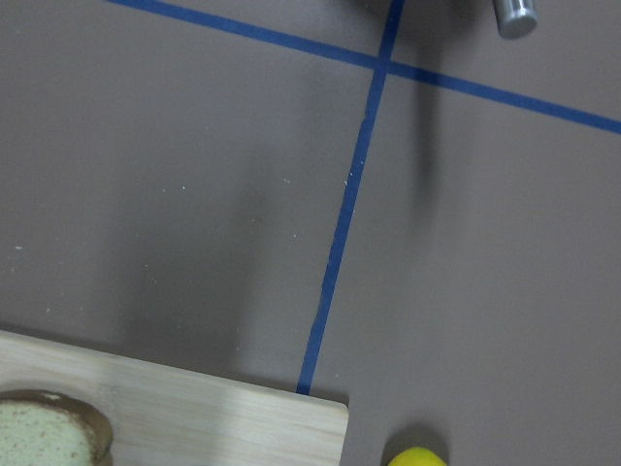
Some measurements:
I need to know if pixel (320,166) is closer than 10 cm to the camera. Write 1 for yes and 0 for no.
0
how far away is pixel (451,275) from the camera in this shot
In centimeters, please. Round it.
35 cm, roughly.
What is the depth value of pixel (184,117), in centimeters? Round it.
I'd say 34 cm.
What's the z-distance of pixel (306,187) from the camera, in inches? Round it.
It's 14 in away.
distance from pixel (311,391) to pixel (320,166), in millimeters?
That's roughly 172 mm.
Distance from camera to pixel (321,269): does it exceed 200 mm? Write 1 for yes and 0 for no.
1
